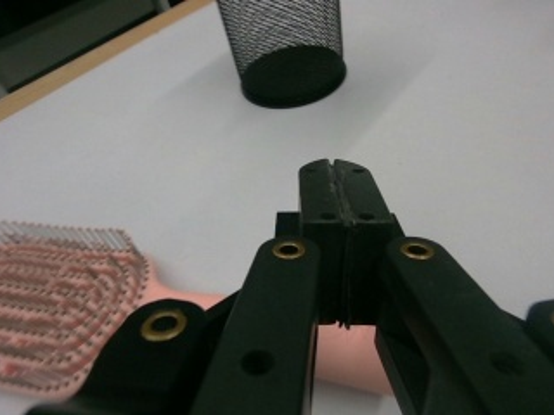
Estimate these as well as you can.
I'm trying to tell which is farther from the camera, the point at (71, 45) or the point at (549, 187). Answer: the point at (71, 45)
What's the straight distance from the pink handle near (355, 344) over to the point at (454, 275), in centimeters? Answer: 7.8 cm
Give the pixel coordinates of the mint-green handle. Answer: This image doesn't seem to have a mint-green handle in it.
